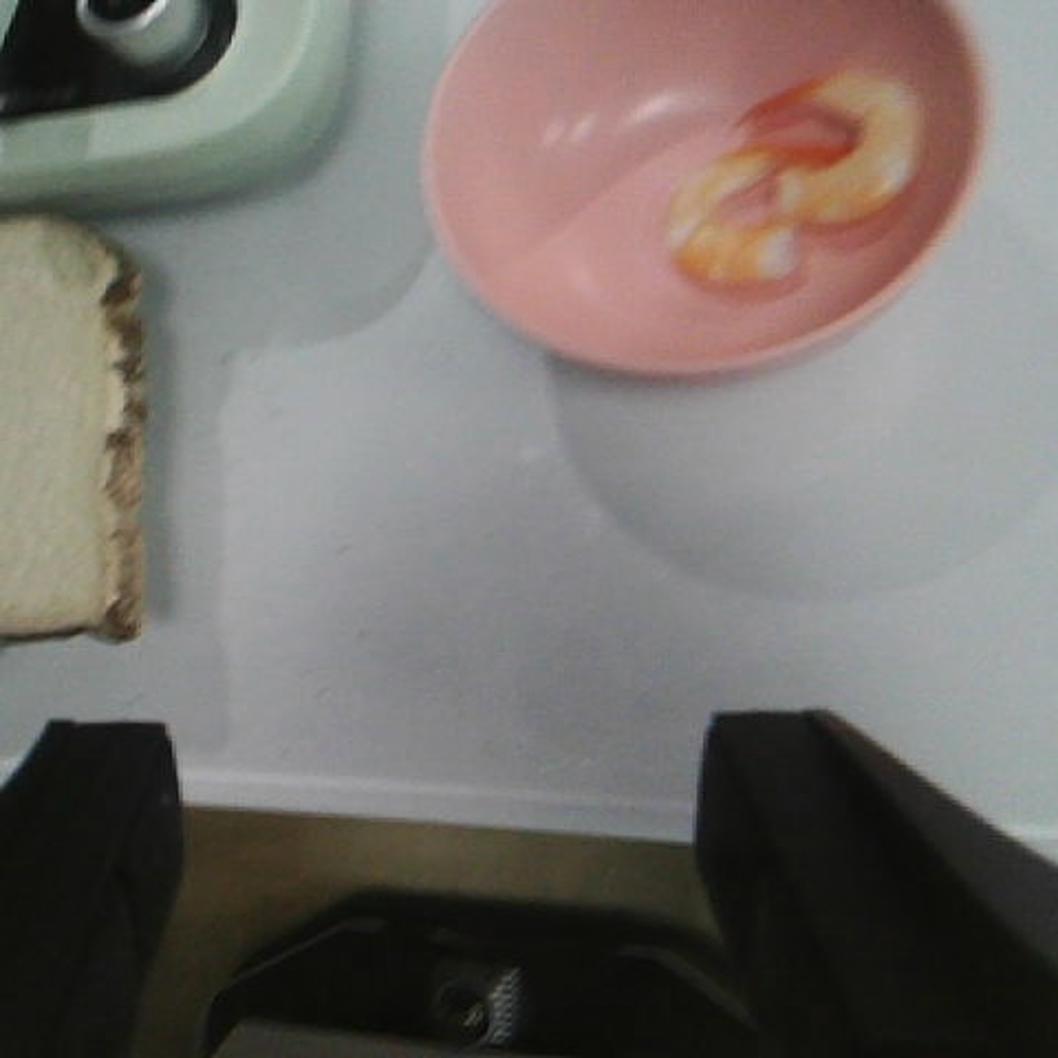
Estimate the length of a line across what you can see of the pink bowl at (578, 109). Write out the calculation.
True span: about 12.5 cm
Edge pixels: (426, 187), (970, 187)
Apparent span = 970 - 426 = 544 px
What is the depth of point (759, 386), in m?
0.300
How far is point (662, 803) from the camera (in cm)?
27.9
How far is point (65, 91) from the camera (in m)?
0.329
